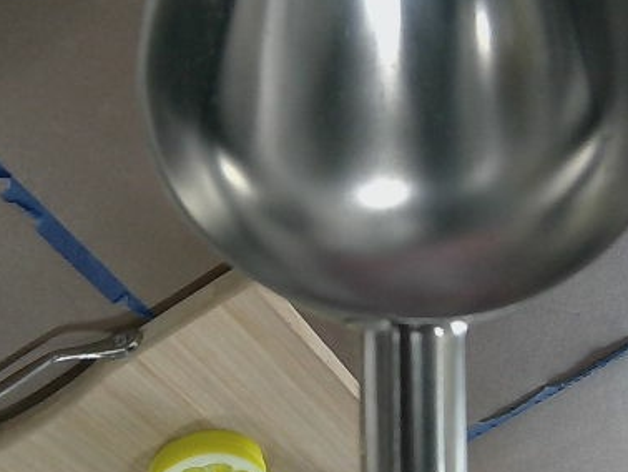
(1) whats closer to the camera pixel (x=424, y=449) or pixel (x=559, y=421)
a) pixel (x=559, y=421)
b) pixel (x=424, y=449)
Solution: b) pixel (x=424, y=449)
(2) Pick the nearer of pixel (x=286, y=421) and pixel (x=417, y=376).
a) pixel (x=417, y=376)
b) pixel (x=286, y=421)
Solution: a) pixel (x=417, y=376)
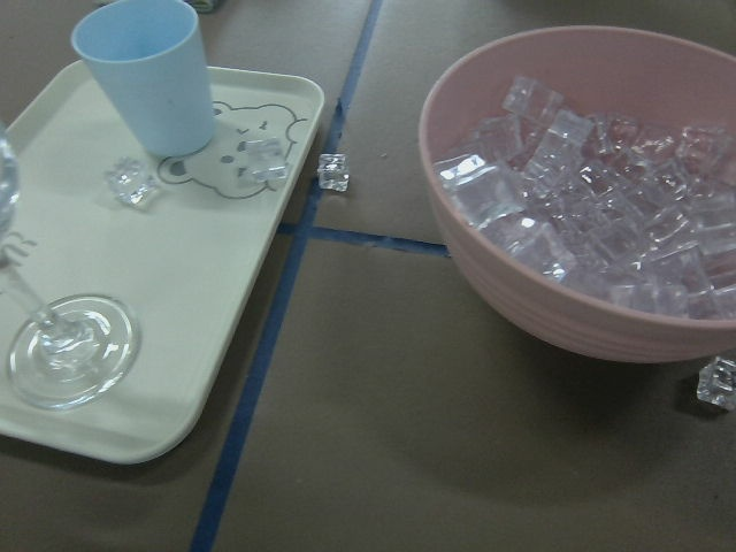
(3) whats closer to the camera pixel (x=147, y=390) or pixel (x=143, y=137)
a) pixel (x=147, y=390)
b) pixel (x=143, y=137)
Solution: a) pixel (x=147, y=390)
(4) Pick the nearer of pixel (x=291, y=79) and pixel (x=483, y=209).
a) pixel (x=291, y=79)
b) pixel (x=483, y=209)
Solution: b) pixel (x=483, y=209)
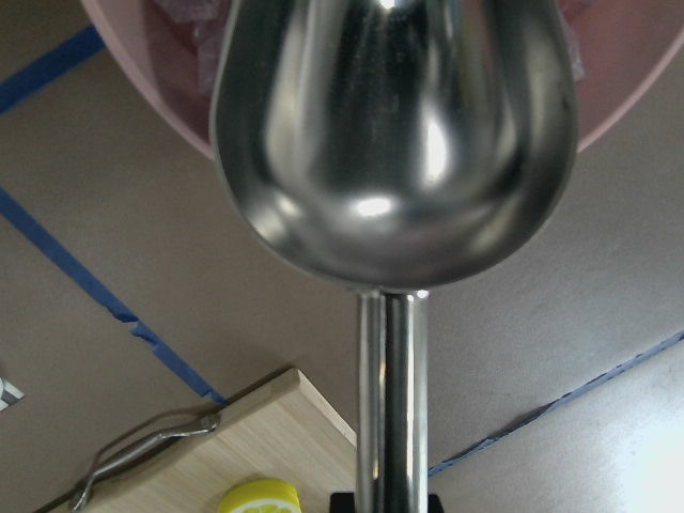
(5) whats closer to the camera pixel (x=325, y=88) or pixel (x=33, y=57)
a) pixel (x=33, y=57)
b) pixel (x=325, y=88)
Solution: b) pixel (x=325, y=88)
(6) Pick the nearer of pixel (x=241, y=376) and pixel (x=325, y=143).
a) pixel (x=241, y=376)
b) pixel (x=325, y=143)
Solution: b) pixel (x=325, y=143)
